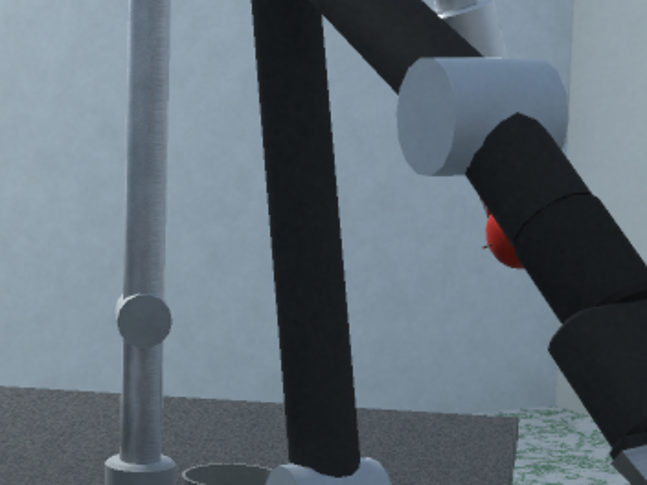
Which sits further from the lens, the point at 282,480 or the point at 603,421?

the point at 282,480

Which sits further from the lens, the point at 300,144 or the point at 552,270?

the point at 300,144

Which sits further from the lens, the point at 642,287 or the point at 506,480?

the point at 506,480

Please tell me the depth of the point at 168,10 as seen from the camera.

around 1.87 m

